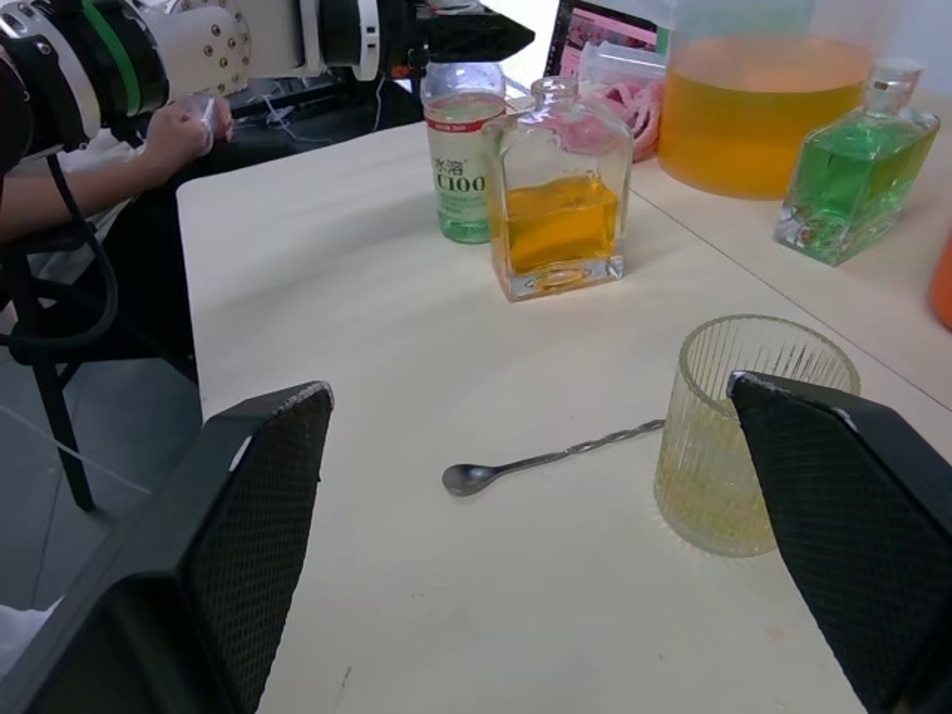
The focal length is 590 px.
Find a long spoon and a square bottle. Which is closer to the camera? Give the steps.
Long spoon: at (551, 455), depth ≈ 32.3 cm
Square bottle: at (561, 208), depth ≈ 39.0 cm
Comparison: 32.3 < 39.0
Closer: long spoon
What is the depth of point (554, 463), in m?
0.319
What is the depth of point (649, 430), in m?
0.332
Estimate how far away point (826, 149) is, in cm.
40.7
